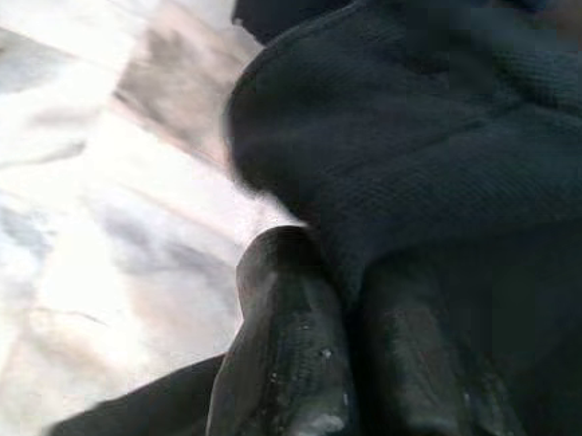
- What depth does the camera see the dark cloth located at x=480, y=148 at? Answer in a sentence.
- That's 80 mm.
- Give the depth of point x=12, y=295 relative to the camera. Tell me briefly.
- Maybe 730 mm.
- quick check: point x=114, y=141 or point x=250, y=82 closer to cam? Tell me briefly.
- point x=250, y=82
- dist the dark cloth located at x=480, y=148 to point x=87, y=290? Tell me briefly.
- About 773 mm.
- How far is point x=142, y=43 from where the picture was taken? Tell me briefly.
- 1068 mm, roughly.
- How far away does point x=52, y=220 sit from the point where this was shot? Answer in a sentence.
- The depth is 810 mm.
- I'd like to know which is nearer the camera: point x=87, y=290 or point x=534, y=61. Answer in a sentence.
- Point x=534, y=61 is closer to the camera.
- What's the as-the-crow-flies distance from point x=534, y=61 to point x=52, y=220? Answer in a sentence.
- My estimate is 822 mm.
